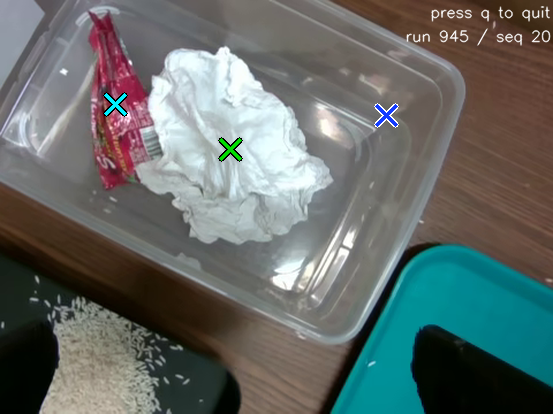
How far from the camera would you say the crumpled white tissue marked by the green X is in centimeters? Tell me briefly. I'd estimate 29.0 centimetres.
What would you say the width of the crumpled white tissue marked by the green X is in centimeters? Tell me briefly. Maybe 11.6 centimetres.
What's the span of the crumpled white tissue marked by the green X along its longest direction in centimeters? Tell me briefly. It's about 16.3 centimetres long.
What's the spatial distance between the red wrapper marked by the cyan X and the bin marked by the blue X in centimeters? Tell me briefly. My estimate is 22.9 centimetres.
